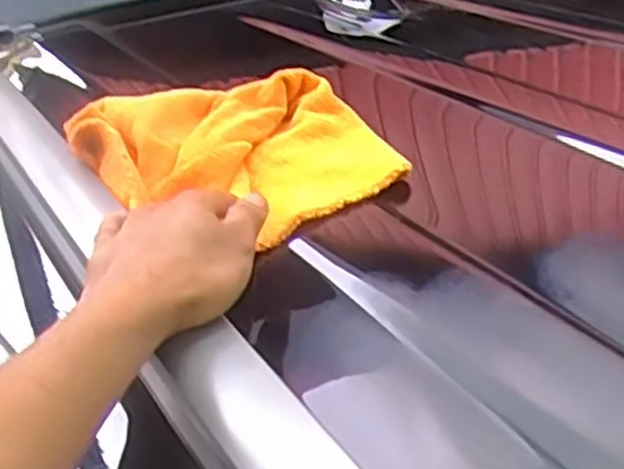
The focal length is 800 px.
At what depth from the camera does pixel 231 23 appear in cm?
114.8

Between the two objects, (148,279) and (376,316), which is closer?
(148,279)

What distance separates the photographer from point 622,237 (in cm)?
71.6

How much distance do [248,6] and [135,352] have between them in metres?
0.879

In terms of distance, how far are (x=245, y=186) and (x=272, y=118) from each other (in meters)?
0.089

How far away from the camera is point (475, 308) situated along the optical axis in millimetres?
460

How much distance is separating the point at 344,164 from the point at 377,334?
0.184 meters

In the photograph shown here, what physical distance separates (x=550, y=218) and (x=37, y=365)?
0.469 m

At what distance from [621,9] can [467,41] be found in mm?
218

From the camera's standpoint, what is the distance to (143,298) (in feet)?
1.271

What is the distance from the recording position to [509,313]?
0.452m

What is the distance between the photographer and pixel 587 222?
0.690 meters

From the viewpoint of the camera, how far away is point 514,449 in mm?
372

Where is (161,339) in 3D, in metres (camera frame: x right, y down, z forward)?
(-0.075, 0.052, 0.397)

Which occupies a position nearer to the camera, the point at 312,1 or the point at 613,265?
the point at 613,265

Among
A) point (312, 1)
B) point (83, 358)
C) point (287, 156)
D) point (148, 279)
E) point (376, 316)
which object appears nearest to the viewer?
point (83, 358)

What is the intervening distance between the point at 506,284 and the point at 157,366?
0.678ft

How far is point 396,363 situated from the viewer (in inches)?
17.11

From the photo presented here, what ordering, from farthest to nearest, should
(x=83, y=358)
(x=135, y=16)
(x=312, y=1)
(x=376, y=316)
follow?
(x=312, y=1), (x=135, y=16), (x=376, y=316), (x=83, y=358)

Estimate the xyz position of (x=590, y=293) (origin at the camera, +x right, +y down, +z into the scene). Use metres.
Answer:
(0.164, 0.035, 0.472)

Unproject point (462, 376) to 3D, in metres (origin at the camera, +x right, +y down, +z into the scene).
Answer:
(0.079, 0.075, 0.420)

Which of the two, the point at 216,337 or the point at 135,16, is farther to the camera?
the point at 135,16

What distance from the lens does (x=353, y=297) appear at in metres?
0.478
